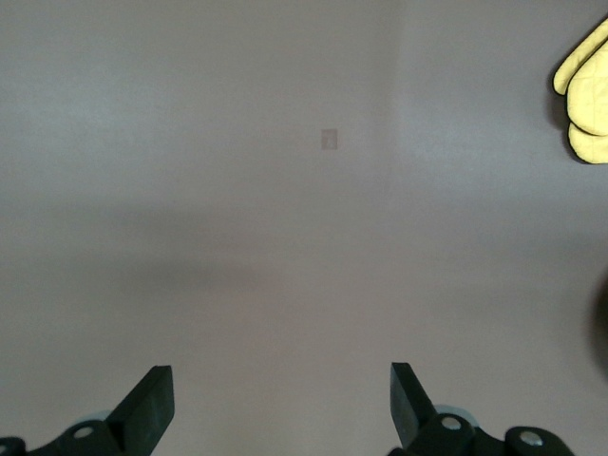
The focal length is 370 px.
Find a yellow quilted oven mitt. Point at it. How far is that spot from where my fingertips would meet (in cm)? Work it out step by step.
Where the fingertips would meet: at (283, 371), depth ≈ 16.4 cm
Yellow quilted oven mitt: at (590, 147), depth ≈ 52.1 cm
Ahead = object depth - fingertip depth = 52.1 - 16.4 = 35.7 cm
Right of the fingertips ≈ 41.5 cm
Down from the fingertips ≈ -18.3 cm
Straight-line distance = √(ahead² + right² + down²) = √(35.7² + 41.5² + (-18.3)²) = 57.7 cm
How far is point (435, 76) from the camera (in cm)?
52.3
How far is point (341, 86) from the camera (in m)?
0.526
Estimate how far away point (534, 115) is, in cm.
53.2
